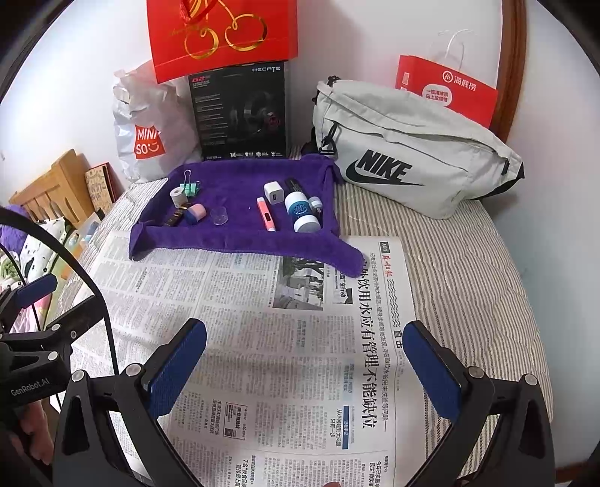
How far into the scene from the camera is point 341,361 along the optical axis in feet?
0.733

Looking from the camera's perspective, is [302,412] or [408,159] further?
[408,159]

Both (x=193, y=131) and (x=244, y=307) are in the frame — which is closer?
(x=244, y=307)

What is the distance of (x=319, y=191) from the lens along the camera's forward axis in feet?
1.333

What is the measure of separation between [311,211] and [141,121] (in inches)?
15.64

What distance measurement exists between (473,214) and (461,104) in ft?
0.813

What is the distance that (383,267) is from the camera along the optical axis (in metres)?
0.300

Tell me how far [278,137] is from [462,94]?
16.74 inches

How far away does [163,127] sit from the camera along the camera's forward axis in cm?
35.9

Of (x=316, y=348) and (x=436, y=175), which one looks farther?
(x=436, y=175)

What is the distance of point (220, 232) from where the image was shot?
30.1cm

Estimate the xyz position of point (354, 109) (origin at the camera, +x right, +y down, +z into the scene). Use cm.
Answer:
(8.7, -25.5, 34.0)

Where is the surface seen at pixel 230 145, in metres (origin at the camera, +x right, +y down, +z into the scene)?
(-0.172, -0.253, 0.470)

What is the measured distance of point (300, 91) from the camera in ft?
1.472

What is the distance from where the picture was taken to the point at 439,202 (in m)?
0.343

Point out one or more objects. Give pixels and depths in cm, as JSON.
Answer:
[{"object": "newspaper", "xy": [263, 337], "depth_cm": 24.3}]

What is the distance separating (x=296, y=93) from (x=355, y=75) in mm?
148

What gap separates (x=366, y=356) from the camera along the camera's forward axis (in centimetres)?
22.5
